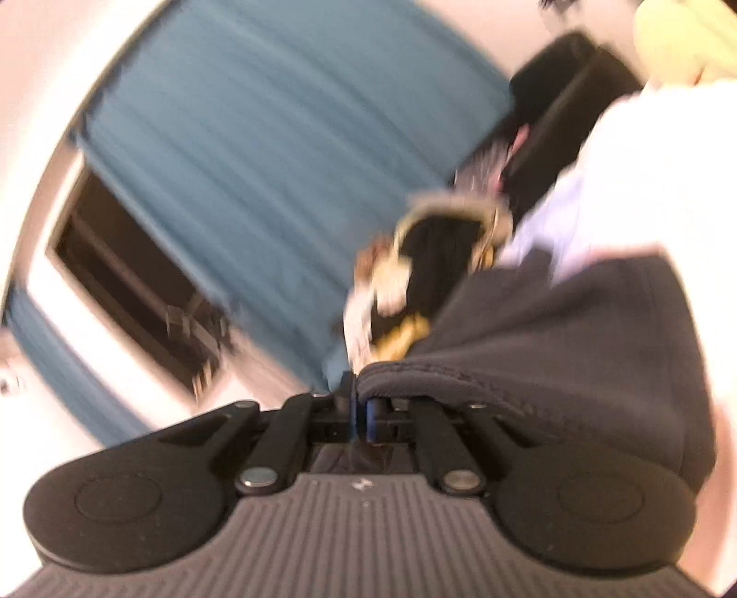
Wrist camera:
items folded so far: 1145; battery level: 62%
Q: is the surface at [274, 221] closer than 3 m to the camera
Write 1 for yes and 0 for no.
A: 1
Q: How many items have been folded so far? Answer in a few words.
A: 1145 items
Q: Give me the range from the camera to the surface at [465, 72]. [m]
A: 1.30
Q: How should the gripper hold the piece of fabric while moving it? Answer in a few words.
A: Pinch the edge firmly, lift gently
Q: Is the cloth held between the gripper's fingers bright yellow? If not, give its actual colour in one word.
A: Grey
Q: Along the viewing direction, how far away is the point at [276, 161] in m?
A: 1.36
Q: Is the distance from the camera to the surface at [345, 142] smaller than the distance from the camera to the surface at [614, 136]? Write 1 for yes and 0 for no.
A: 0
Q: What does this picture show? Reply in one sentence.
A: A black and grey gripper holds a dark piece of fabric in a tilted view of a room with curtains, a window and a pile of cloth items.
